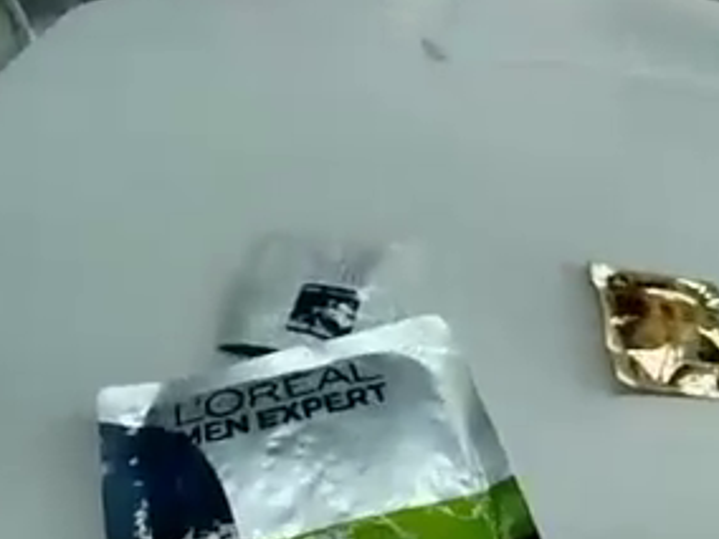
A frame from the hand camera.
front-most of the surface at (502, 107), the surface at (358, 385): the surface at (358, 385)
deeper object, the surface at (100, 456) vs the surface at (262, 332): the surface at (262, 332)
sensor-to-surface at (396, 272) distance: 20.4 cm
the surface at (502, 107) to the surface at (330, 302) straight line: 19.5 cm
camera-to-surface at (345, 239) distance: 21.9 cm
viewer distance to the surface at (330, 302): 19.1 cm
